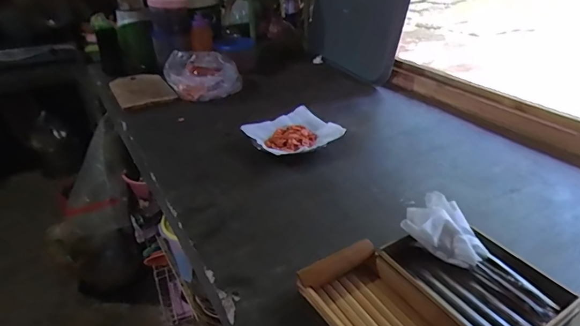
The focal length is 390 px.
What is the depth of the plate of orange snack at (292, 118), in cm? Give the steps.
Edges: (240, 127), (346, 131)
True size ≈ 24.6 cm
Size in the image = √((346 - 240)² + (131 - 127)²) = 106 px
Depth = focal length · true size / size in the image = 390 · 24.6 / 106 = 90.5 cm
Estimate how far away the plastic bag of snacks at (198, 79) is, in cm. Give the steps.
Edges: (164, 75), (242, 77)
True size ≈ 23.7 cm
Size in the image = √((242 - 164)² + (77 - 75)²) = 78 px
Depth = focal length · true size / size in the image = 390 · 23.7 / 78 = 118.5 cm
